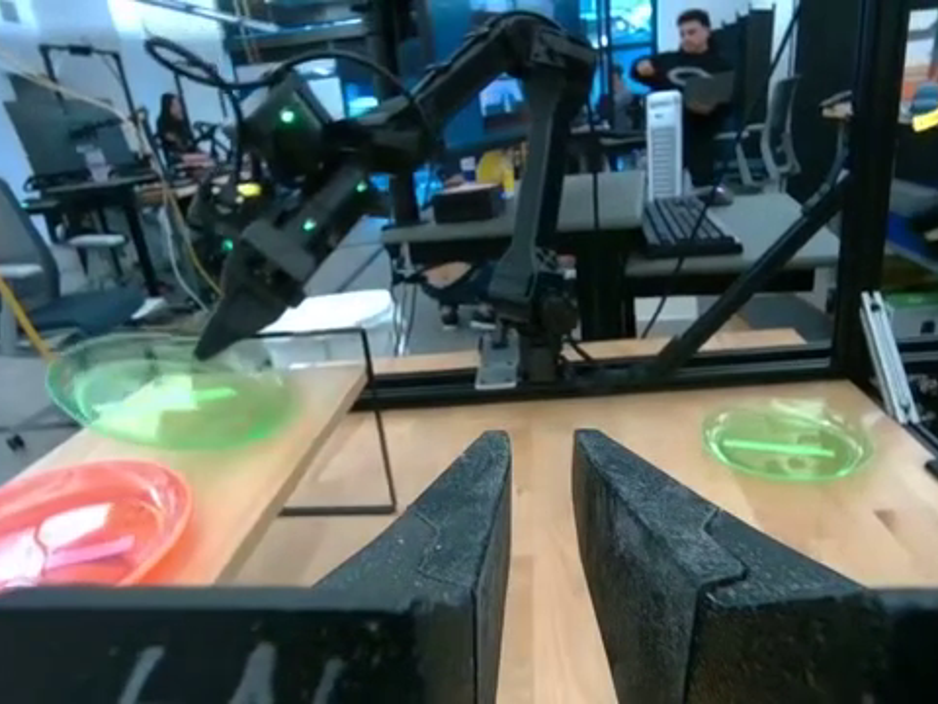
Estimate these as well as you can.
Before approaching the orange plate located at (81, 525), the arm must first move 237 millimeters to the left and 151 millimeters down.
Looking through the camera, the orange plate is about 349 millimeters away.
